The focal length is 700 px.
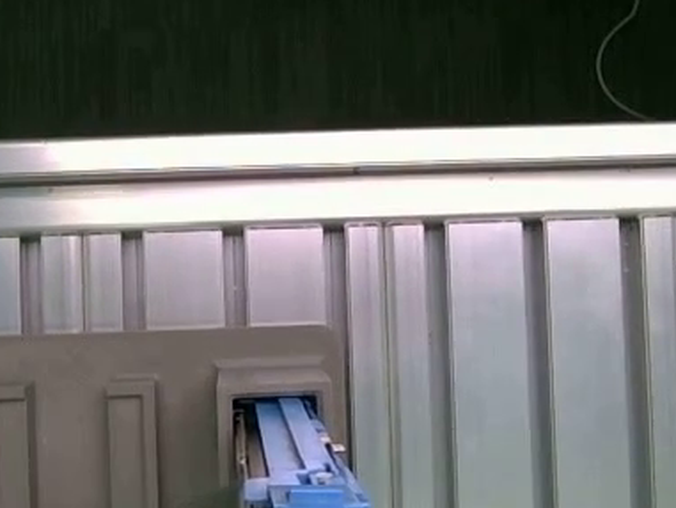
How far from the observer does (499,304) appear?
28.8 cm

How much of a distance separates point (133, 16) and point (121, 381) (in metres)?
0.931

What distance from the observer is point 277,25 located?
42.84 inches

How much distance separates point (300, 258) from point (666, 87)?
3.582 feet

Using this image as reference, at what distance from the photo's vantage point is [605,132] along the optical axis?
11.55 inches

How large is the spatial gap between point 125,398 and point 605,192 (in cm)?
20.6

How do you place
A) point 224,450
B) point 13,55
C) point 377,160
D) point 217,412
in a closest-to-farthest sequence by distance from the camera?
point 224,450, point 217,412, point 377,160, point 13,55

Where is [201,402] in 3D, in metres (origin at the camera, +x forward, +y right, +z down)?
(0.261, -0.052, 0.056)

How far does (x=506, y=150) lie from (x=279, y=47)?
86.2cm

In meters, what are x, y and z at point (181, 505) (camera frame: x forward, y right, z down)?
(0.259, -0.059, 0.094)

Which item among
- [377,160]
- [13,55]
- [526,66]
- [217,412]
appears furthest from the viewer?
[526,66]

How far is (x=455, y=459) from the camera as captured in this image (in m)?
0.284

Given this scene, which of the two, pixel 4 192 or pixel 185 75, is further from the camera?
pixel 185 75

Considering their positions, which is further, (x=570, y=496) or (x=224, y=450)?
(x=570, y=496)

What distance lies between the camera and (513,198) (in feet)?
0.951

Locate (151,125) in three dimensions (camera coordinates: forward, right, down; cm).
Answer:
(105.4, -28.7, -19.9)

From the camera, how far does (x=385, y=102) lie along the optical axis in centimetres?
111.1

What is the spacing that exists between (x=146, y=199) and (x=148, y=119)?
83.5 cm

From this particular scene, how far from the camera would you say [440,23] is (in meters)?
1.130

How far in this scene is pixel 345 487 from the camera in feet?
0.494

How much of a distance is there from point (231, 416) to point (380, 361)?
0.072 metres

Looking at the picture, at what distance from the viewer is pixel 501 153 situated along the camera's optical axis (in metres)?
0.288

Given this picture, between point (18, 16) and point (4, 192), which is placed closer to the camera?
point (4, 192)
